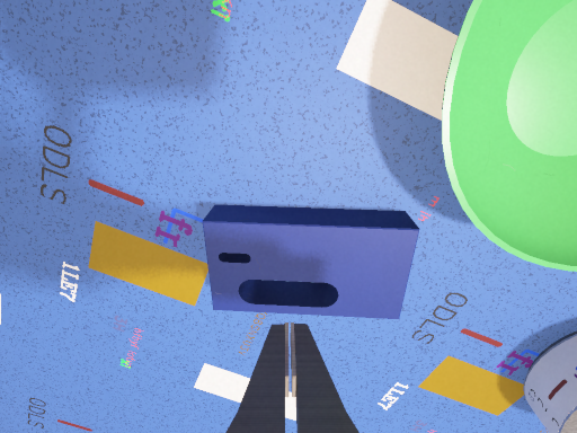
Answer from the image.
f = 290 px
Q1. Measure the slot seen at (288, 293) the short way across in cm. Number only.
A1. 1.5

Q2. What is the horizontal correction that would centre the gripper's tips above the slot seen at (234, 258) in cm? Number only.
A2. 2.9

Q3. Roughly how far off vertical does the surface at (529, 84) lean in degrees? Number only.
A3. 90

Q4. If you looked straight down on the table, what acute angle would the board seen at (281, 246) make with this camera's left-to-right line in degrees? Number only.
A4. 1

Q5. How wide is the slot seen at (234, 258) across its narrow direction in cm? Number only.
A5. 0.5

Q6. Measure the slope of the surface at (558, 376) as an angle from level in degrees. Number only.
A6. 90

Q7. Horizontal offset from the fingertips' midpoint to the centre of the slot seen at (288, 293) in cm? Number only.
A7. 0.7

